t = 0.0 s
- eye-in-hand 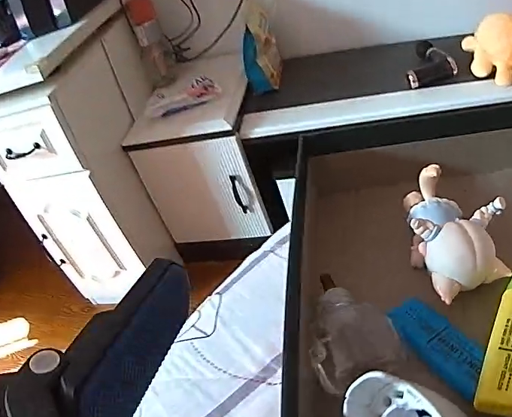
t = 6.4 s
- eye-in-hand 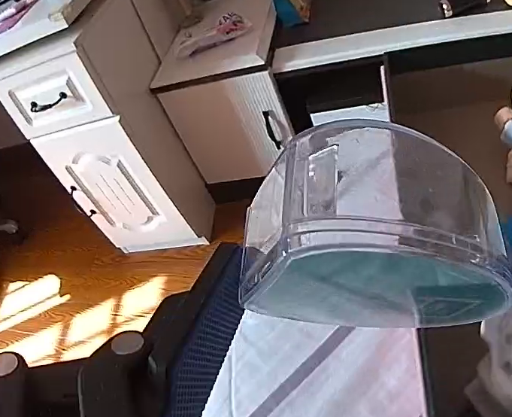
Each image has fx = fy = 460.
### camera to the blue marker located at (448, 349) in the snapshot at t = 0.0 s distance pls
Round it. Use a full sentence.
The estimated depth of the blue marker located at (448, 349) in the snapshot at t = 0.0 s from the camera is 21 cm.

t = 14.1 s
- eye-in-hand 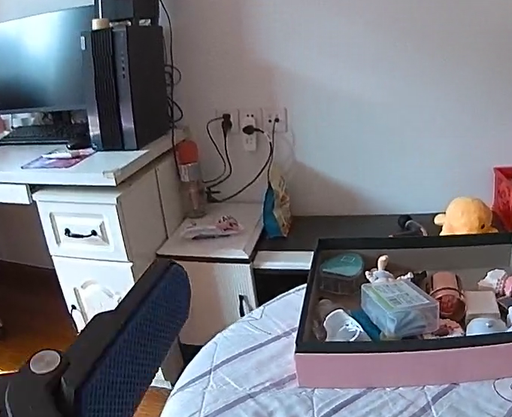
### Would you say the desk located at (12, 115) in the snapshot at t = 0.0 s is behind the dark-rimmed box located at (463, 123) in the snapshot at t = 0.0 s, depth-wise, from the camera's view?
Yes.

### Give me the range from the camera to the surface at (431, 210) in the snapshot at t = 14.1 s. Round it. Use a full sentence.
The surface at (431, 210) in the snapshot at t = 14.1 s lies at roughly 157 cm from the camera.

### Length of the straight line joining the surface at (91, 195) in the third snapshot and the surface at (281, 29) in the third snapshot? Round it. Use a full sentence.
The surface at (281, 29) in the third snapshot lies at a distance from the surface at (91, 195) in the third snapshot of about 82 cm.

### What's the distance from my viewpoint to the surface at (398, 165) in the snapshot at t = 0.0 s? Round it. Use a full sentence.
From where the picture was taken, the surface at (398, 165) in the snapshot at t = 0.0 s is about 31 cm away.

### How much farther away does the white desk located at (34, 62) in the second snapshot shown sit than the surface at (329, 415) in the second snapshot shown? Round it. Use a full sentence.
Behind the surface at (329, 415) in the second snapshot shown, at a greater camera distance, sits the white desk located at (34, 62) in the second snapshot shown, by 64 cm.

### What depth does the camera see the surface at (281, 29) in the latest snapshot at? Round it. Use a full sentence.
Along the camera's viewing axis, the surface at (281, 29) in the latest snapshot is 147 cm out.

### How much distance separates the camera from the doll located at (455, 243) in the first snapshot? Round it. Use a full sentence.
From where the picture was taken, the doll located at (455, 243) in the first snapshot is about 23 cm away.

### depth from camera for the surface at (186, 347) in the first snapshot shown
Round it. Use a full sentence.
The surface at (186, 347) in the first snapshot shown is at a depth of 28 cm.

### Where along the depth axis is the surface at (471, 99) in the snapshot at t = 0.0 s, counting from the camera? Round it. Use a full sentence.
The camera sees the surface at (471, 99) in the snapshot at t = 0.0 s at a depth of 90 cm.

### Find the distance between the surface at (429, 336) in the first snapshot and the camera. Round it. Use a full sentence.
Measured from the camera, the surface at (429, 336) in the first snapshot is 22 cm away.

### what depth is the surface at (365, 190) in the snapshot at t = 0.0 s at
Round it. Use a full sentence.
Looking through the camera, the surface at (365, 190) in the snapshot at t = 0.0 s is about 33 cm away.

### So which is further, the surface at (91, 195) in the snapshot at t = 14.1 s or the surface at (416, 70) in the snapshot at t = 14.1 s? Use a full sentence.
Given the surface at (91, 195) in the snapshot at t = 14.1 s and the surface at (416, 70) in the snapshot at t = 14.1 s, the farther one from the lens is the surface at (416, 70) in the snapshot at t = 14.1 s.

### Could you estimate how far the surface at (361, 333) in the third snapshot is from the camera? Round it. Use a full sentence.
The surface at (361, 333) in the third snapshot lies at roughly 43 cm from the camera.

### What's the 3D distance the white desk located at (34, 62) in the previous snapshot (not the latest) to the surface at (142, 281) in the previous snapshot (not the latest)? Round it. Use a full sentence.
The surface at (142, 281) in the previous snapshot (not the latest) lies at a distance from the white desk located at (34, 62) in the previous snapshot (not the latest) of about 66 cm.

